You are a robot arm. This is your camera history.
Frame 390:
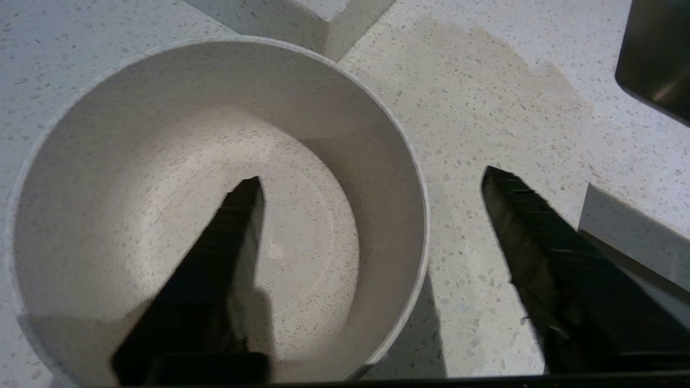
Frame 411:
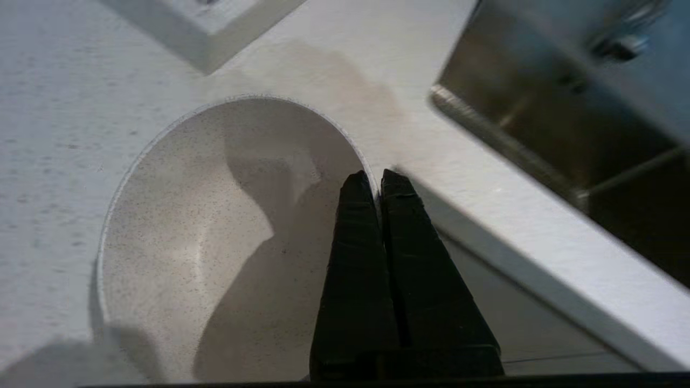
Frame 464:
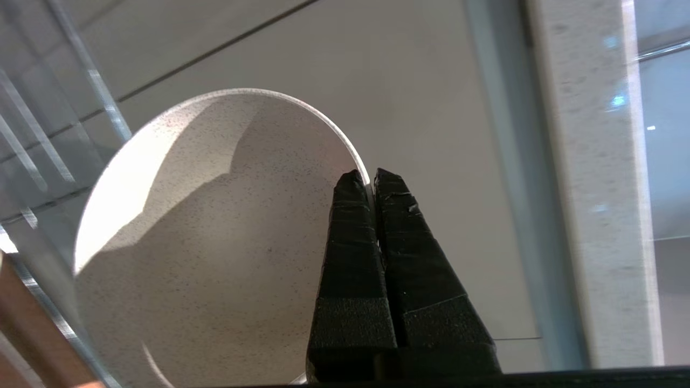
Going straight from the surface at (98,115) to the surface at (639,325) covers 50.6 centimeters.
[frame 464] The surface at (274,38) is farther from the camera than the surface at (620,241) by 5.7 centimeters.
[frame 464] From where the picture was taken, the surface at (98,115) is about 36.3 centimeters away.
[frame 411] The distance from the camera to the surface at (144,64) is 27.3 centimeters.
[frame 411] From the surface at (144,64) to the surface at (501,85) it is 66.1 centimeters.
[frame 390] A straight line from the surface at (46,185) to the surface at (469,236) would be 19.4 centimeters long.
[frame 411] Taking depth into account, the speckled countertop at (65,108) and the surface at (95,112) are 1.8 centimeters apart.
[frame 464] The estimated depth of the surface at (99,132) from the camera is 37.4 centimeters.
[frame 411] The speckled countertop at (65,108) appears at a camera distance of 23.8 centimeters.
